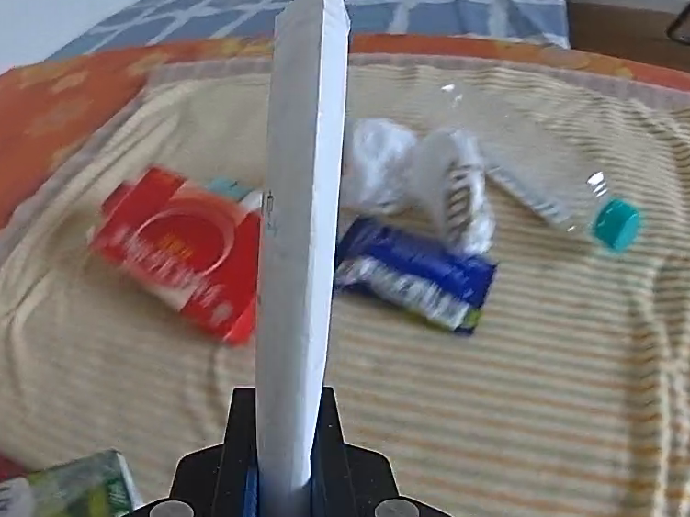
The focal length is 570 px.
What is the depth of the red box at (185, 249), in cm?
35.9
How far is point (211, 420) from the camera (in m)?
0.30
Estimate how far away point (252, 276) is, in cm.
31.8
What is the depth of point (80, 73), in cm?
82.5
